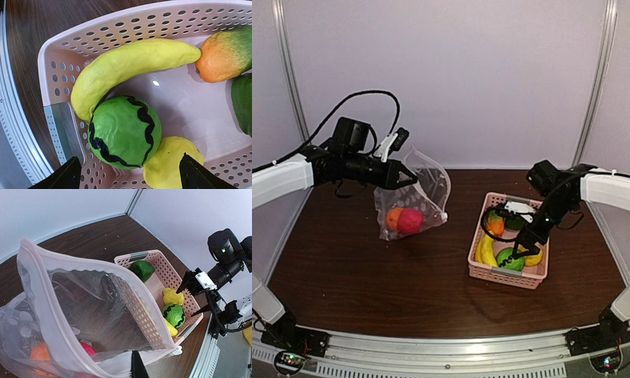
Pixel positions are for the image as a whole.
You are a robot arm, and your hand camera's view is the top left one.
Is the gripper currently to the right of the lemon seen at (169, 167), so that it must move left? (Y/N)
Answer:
N
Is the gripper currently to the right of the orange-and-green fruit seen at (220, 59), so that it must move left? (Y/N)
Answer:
N
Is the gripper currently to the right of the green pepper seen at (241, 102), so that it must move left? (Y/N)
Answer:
N
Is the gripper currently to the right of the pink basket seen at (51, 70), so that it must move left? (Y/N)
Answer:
Y
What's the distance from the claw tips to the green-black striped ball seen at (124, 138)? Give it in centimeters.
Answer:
2.4 centimeters
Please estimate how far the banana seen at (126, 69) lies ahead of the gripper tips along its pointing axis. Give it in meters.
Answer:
0.048 meters
